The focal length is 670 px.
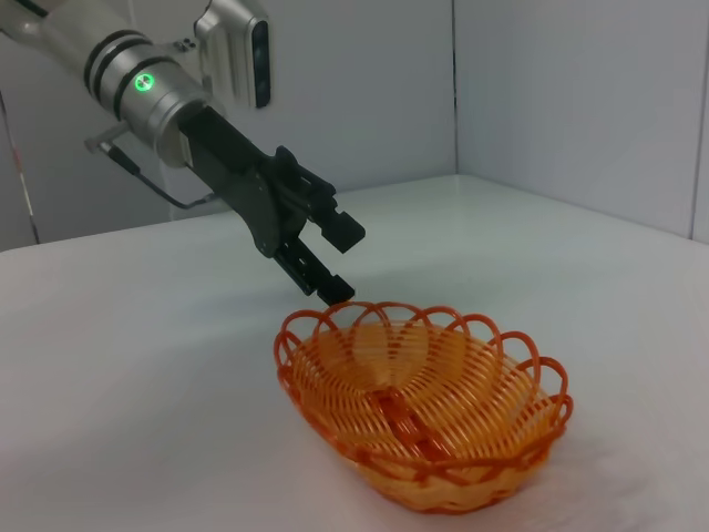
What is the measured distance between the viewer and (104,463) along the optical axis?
0.345 meters

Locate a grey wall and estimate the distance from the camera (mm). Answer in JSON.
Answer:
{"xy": [576, 100], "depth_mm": 714}

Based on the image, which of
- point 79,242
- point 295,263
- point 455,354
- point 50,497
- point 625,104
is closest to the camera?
point 50,497

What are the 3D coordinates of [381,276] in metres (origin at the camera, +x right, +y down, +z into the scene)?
(0.017, 0.008, 0.578)

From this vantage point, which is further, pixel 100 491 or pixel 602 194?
pixel 602 194

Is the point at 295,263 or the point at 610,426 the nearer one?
the point at 610,426

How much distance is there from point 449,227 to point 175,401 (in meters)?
0.384

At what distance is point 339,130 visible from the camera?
2.896 feet

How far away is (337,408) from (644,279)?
0.975 feet

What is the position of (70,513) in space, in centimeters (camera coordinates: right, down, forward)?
(-13.4, 11.3, 31.0)

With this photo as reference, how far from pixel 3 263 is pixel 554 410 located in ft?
2.039

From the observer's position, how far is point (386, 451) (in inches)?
12.38

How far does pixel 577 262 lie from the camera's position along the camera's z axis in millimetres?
573

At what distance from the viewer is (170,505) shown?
31.0 centimetres

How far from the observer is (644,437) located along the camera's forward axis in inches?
13.01

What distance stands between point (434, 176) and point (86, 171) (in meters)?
0.546

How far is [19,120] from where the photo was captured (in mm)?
1014

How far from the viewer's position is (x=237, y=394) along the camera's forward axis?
0.403 meters
